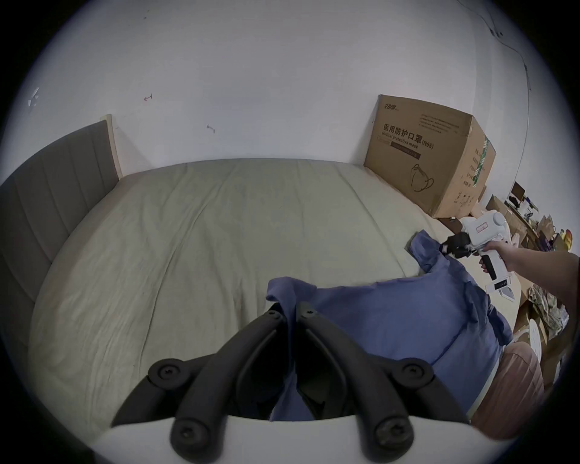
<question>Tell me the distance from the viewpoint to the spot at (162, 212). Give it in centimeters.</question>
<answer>40.1 centimeters</answer>
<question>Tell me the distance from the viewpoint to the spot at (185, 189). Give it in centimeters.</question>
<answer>50.9 centimeters</answer>
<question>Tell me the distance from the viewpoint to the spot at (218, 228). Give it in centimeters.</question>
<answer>37.5 centimeters</answer>
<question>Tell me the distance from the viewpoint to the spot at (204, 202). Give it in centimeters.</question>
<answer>45.5 centimeters</answer>
